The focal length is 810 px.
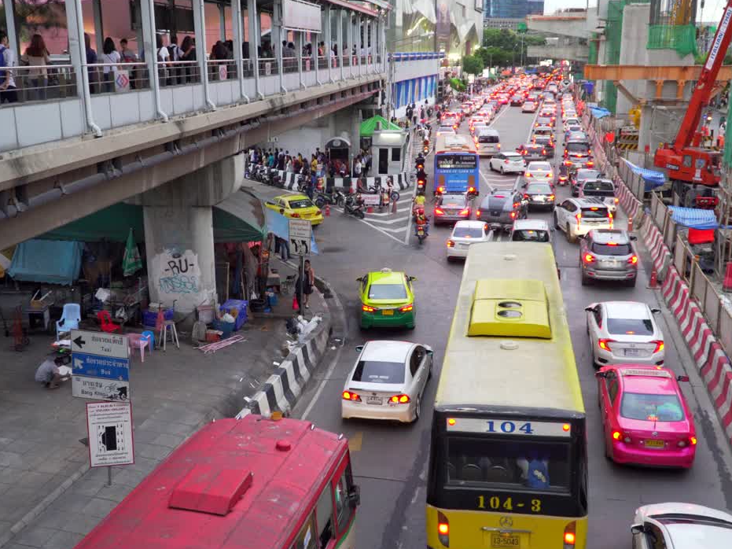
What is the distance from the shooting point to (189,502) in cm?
708

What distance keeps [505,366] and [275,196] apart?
894 inches

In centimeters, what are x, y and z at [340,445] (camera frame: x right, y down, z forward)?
(-28, 188, 889)

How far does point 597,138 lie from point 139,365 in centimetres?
5017

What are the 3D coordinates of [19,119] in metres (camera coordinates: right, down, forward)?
(-4.16, -1.86, 9.61)

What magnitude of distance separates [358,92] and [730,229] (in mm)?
20082

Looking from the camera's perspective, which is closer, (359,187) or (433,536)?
(433,536)

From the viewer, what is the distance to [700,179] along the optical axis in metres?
37.3

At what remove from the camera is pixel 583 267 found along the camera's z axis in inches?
957

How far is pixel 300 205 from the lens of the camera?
31766mm

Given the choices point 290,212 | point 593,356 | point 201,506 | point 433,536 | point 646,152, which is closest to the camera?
point 201,506

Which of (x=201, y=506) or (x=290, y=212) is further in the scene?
(x=290, y=212)

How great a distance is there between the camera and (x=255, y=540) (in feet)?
22.2

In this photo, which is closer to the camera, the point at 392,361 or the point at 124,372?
the point at 124,372

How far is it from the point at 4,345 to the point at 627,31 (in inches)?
2181

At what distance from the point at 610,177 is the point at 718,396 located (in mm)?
31449

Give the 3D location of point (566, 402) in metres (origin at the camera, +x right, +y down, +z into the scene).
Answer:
(2.26, 1.44, 9.19)

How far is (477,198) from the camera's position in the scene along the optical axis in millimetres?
39623

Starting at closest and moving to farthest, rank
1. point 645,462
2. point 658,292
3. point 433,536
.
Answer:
point 433,536 < point 645,462 < point 658,292

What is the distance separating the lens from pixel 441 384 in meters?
9.82

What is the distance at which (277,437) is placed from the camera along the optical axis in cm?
866

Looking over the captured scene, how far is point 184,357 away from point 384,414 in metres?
5.45

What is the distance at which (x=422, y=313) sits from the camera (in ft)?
71.2
